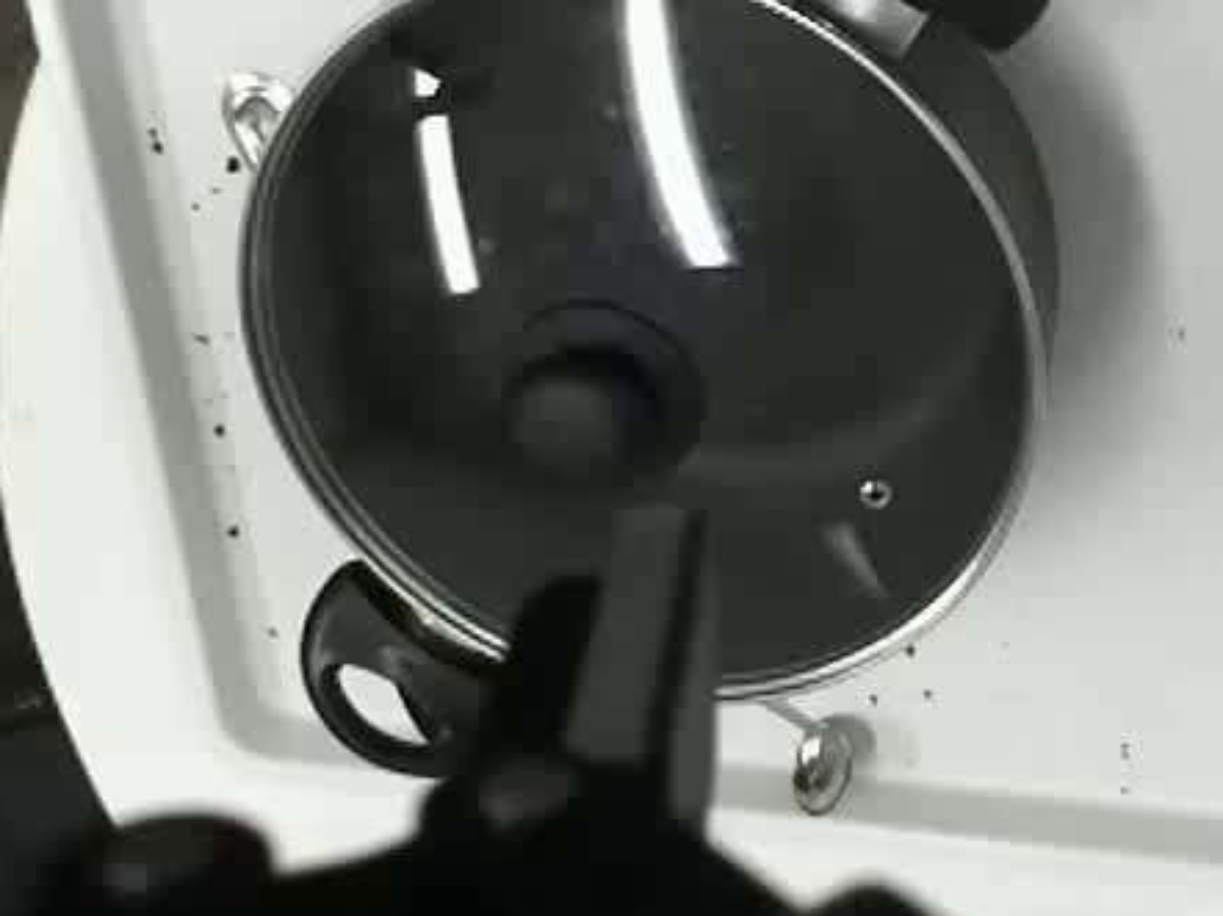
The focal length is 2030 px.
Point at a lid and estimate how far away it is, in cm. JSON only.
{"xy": [767, 300], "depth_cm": 71.4}
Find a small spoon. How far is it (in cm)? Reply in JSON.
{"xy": [823, 765], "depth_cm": 79.8}
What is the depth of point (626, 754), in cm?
12.2
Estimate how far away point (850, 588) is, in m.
0.683
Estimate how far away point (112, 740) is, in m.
0.902
